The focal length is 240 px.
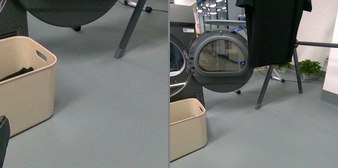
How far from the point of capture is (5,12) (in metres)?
0.96

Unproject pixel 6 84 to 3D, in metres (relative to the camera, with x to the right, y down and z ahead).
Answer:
(-0.212, 0.002, 0.656)

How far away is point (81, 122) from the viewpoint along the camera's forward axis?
2.925 feet

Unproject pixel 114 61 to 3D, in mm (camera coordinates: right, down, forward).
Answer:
(164, -122, 1302)

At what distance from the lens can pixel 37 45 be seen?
85.7cm

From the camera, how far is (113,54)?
4.517 ft

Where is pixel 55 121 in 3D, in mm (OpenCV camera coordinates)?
(-104, 139, 893)

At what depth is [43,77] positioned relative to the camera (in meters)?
0.73

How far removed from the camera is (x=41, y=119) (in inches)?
32.25

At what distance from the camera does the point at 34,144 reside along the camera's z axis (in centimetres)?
79.7

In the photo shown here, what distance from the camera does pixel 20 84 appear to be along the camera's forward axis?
68.6 cm

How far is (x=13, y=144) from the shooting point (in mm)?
793
